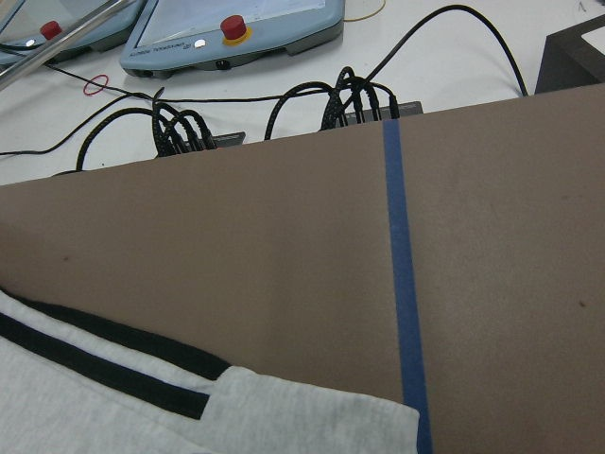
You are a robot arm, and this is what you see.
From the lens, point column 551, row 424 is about 6.7 inches away.
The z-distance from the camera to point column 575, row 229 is 8.4 inches.
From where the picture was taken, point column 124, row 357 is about 9.1 inches away.
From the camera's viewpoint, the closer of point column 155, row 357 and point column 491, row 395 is point column 491, row 395.
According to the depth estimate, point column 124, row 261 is 10.9 inches from the camera.
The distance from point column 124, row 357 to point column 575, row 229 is 9.4 inches.
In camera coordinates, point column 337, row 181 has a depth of 10.5 inches.
